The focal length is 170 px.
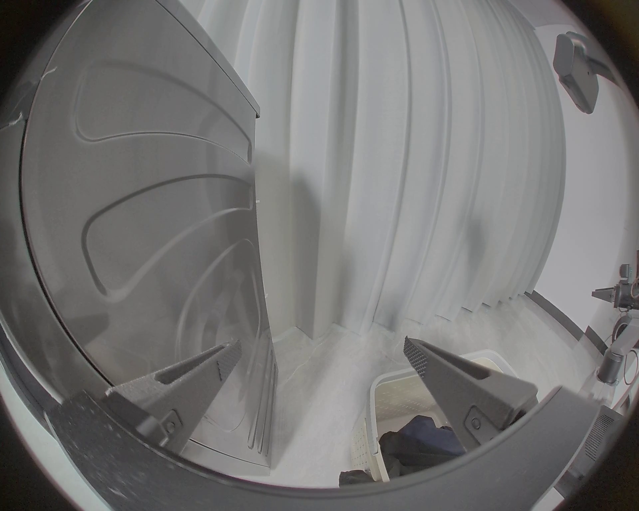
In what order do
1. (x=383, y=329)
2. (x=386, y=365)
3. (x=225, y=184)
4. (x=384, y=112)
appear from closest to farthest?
(x=225, y=184)
(x=384, y=112)
(x=386, y=365)
(x=383, y=329)

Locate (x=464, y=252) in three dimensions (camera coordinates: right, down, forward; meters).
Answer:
(0.723, -0.015, 0.704)

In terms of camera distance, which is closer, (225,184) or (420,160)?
(225,184)

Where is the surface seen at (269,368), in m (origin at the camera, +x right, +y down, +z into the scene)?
(-0.142, 0.327, 0.437)

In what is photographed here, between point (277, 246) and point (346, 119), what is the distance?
1.550ft

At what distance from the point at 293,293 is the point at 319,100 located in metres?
0.70

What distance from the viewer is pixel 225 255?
20.8 centimetres

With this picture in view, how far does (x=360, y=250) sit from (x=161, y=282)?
0.61 metres

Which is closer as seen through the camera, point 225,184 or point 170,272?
point 170,272

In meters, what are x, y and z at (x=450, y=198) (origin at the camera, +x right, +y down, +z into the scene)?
(0.539, -0.233, 0.587)

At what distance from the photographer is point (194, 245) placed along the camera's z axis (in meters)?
0.14

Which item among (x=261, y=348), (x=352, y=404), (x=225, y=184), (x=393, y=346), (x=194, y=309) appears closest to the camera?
(x=194, y=309)

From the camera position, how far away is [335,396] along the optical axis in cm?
51.5

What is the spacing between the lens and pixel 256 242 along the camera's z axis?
0.36 m

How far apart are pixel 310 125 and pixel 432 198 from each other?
0.47 metres

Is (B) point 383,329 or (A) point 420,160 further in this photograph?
(B) point 383,329

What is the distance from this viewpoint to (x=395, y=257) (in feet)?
2.25

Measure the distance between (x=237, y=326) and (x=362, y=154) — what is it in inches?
23.28

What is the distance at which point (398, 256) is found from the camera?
0.67 metres

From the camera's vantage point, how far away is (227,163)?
195mm

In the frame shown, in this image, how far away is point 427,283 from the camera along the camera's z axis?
745mm

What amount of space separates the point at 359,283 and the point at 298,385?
0.46 m

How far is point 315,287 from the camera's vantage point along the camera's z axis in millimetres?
618
